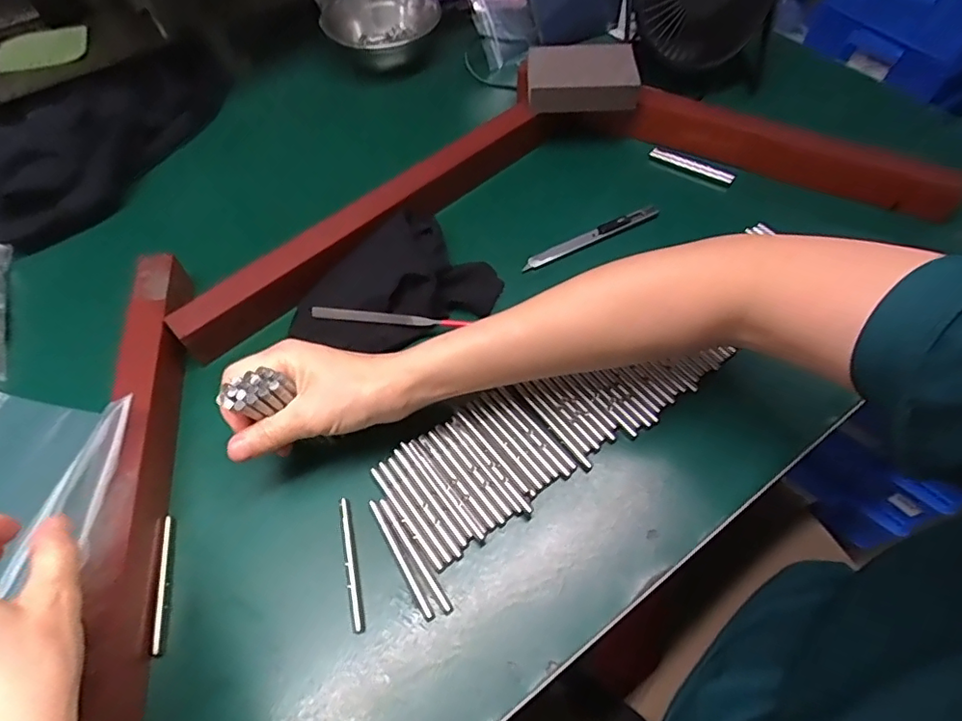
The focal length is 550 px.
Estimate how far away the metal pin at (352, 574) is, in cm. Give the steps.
Opposite edges: (342, 498), (359, 633)
True size ≈ 8.2 cm
Size in the image = √((359 − 342)² + (633 − 498)²) = 136 px
Depth = focal length × true size ÷ size in the image = 550 × 8.2 ÷ 136 = 33.2 cm
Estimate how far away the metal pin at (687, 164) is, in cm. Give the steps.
Opposite edges: (650, 151), (734, 179)
True size ≈ 8.3 cm
Size in the image = √((734 − 650)² + (179 − 151)²) = 89 px
Depth = focal length × true size ÷ size in the image = 550 × 8.3 ÷ 89 = 51.3 cm
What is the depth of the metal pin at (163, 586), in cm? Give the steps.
Opposite edges: (171, 515), (155, 658)
True size ≈ 8.5 cm
Size in the image = √((171 − 155)² + (658 − 515)²) = 144 px
Depth = focal length × true size ÷ size in the image = 550 × 8.5 ÷ 144 = 32.5 cm
